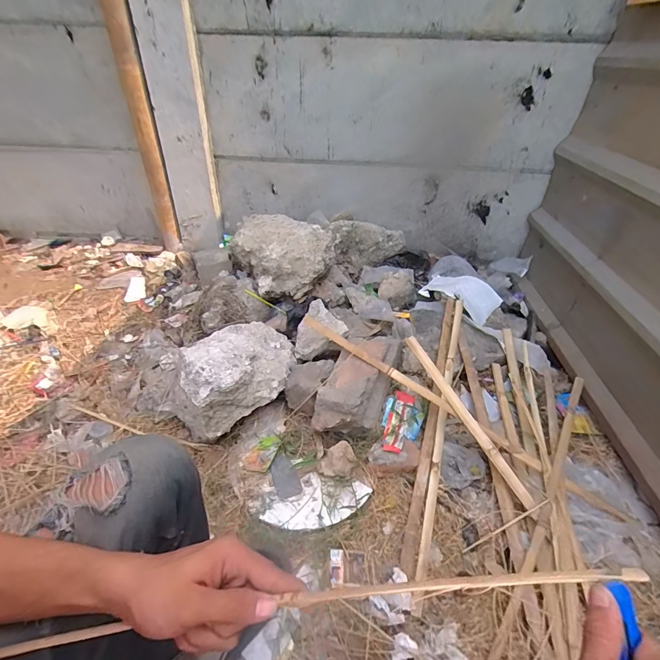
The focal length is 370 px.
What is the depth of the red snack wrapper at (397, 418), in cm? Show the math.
Endpoints: (403, 391), (386, 452)
Physical size ≈ 17.0 cm
Size in pixels = sqrt((403 - 386)^2 + (452 - 391)^2) = 63 px
Depth = focal length * physical size / size in pixels = 370 * 17.0 / 63 = 99.8 cm
